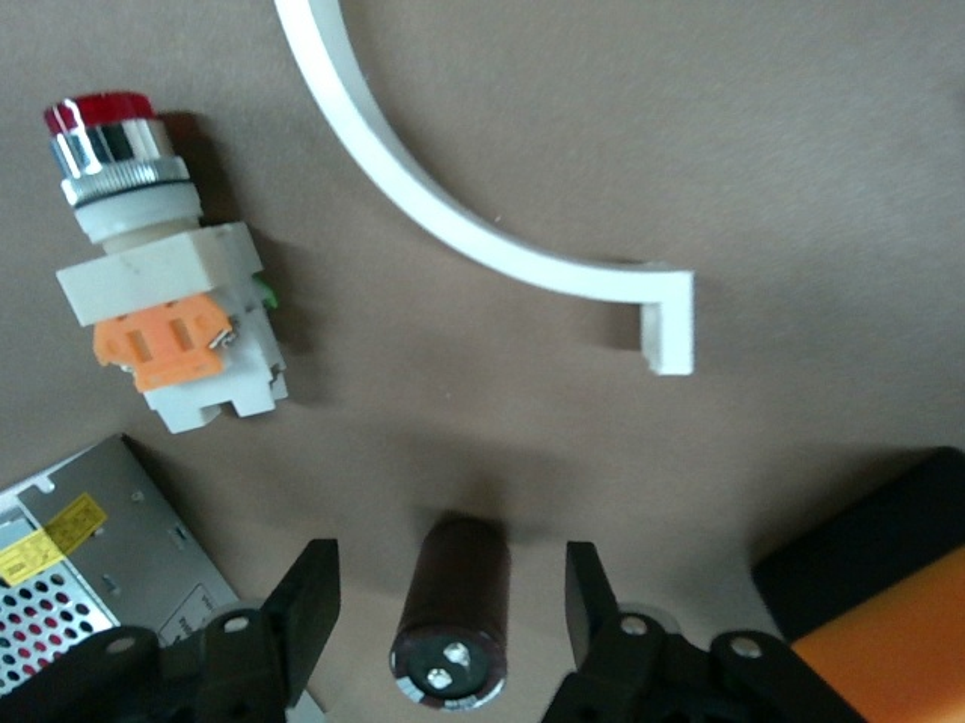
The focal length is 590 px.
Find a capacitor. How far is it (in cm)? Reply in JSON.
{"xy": [454, 615], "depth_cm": 14.4}
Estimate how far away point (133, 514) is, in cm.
17.2
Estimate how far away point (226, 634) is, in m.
0.11
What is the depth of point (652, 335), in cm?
13.5
